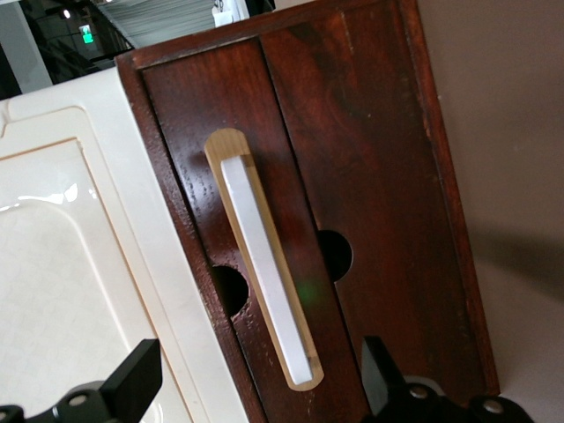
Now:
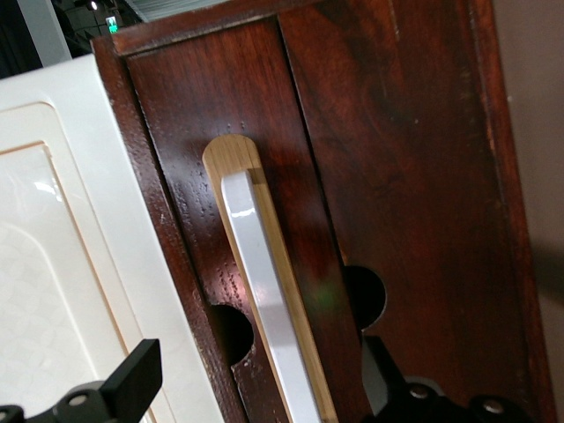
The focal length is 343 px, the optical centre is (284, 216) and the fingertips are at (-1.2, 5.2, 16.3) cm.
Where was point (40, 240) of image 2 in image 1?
[73, 217]
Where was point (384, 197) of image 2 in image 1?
[347, 175]
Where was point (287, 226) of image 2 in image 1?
[272, 200]
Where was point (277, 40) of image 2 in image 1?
[259, 56]
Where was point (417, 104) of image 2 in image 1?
[369, 102]
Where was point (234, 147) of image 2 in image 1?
[229, 138]
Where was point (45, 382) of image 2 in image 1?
[76, 336]
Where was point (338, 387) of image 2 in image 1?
[318, 331]
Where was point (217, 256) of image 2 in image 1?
[217, 226]
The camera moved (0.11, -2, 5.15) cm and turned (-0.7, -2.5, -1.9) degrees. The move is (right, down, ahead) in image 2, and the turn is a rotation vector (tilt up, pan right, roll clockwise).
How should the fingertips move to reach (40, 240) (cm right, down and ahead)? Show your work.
Same point in image 1: (73, 217)
Lens distortion: small
With the camera's turn undone = (73, 217) rotated by (0.7, 2.5, 1.9) degrees = (93, 206)
Disparity in x = 93 - 40 = 53 px
Pixels from centre = 93 - 284 = -191 px
Depth = (focal length * move right - pixels from centre * move ahead) / disparity = (343 * 0.11 - (-191) * 5.15) / 53 = (37.73 - (-983.65)) / 53 = 1021.38 / 53 = 19.3 cm
Right of the camera = (x - centre x) * depth / focal length = (40 - 284) * 19.3 / 343 = -13.7 cm
Down from the camera = (y - centre y) * depth / focal length = (240 - 216) * 19.3 / 343 = 1.4 cm
Offset = (right, down, depth) - fingertips = (-13.7, 1.4, 19.3) - (-1.2, 5.2, 16.3) = (-12.5, -3.8, 3.0) cm
Between the fingers? no
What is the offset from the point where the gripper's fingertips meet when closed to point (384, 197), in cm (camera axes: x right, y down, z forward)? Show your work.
Same point in image 1: (347, 175)
Lens distortion: small
With the camera's turn undone = (347, 175) rotated by (0.7, 2.5, 1.9) degrees = (364, 173)
Disparity in y = 173 - 197 = -24 px
Pixels from centre = 173 - 216 = -43 px
Depth = (focal length * move down - pixels from centre * move ahead) / disparity = (343 * (-2) - (-43) * 5.15) / (-24) = (-686 - (-221.45)) / (-24) = -464.55 / (-24) = 19.4 cm
Right of the camera = (x - centre x) * depth / focal length = (384 - 284) * 19.4 / 343 = 5.7 cm
Down from the camera = (y - centre y) * depth / focal length = (197 - 216) * 19.4 / 343 = -1.1 cm
Offset = (right, down, depth) - fingertips = (5.7, -1.1, 19.4) - (-1.2, 5.2, 16.3) = (6.9, -6.3, 3.1) cm
Between the fingers? no
